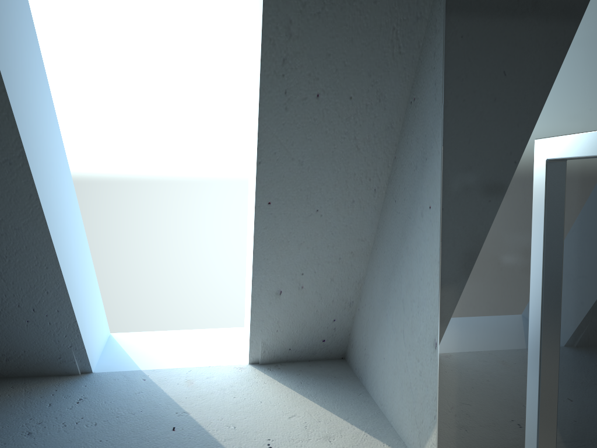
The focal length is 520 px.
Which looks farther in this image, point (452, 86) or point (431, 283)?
point (431, 283)

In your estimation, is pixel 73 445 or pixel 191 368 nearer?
pixel 73 445

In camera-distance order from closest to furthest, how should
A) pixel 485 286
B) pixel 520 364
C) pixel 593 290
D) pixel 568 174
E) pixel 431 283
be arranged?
pixel 593 290 < pixel 568 174 < pixel 520 364 < pixel 485 286 < pixel 431 283

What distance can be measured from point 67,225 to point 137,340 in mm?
833

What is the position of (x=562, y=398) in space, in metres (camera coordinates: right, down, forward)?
(0.44, 0.29, 0.85)

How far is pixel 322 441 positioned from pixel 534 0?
1.33 metres

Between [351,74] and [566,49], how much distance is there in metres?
0.69

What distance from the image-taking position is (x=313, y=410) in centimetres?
183

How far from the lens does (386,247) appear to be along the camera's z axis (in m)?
1.75

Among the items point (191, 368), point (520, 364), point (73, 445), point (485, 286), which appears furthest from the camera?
point (191, 368)

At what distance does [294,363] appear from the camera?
2316 millimetres

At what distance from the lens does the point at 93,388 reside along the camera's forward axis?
2035 mm

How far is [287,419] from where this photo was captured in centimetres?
177

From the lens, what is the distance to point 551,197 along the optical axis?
68 cm

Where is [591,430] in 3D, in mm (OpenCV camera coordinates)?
(445, 313, 786)

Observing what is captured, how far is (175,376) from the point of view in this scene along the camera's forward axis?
216cm

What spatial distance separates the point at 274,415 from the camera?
1.79 metres

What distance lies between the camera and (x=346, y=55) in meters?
1.41

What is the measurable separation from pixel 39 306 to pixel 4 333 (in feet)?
0.71

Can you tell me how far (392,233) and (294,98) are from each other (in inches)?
21.4

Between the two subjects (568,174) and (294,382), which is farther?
(294,382)

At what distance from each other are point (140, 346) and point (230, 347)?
427mm

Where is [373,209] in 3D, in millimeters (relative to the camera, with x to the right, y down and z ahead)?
(262, -49, 1791)
